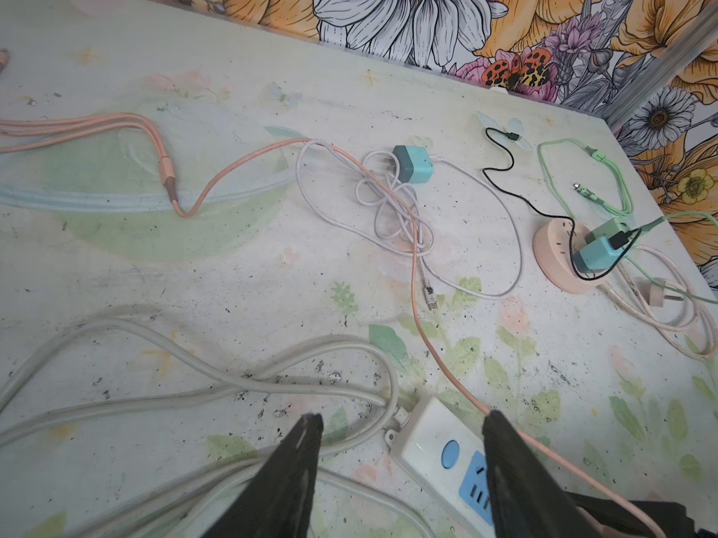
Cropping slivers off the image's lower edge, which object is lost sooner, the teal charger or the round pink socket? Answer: The round pink socket
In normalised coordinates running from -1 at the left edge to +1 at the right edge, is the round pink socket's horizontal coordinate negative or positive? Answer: Positive
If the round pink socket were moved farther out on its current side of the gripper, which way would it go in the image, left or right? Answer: Right
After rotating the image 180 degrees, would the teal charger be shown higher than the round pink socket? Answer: No
